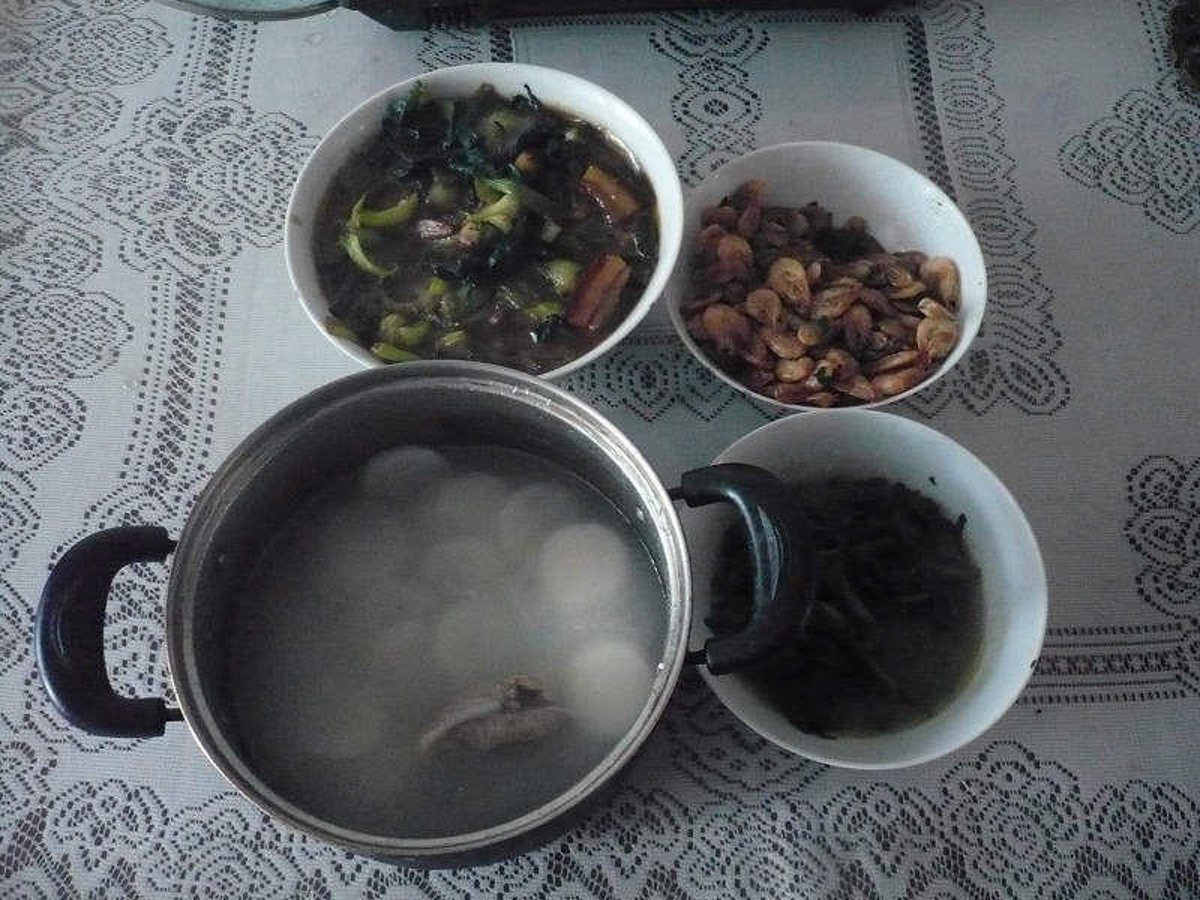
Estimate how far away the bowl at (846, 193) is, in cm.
66.8
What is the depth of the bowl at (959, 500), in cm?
59.1
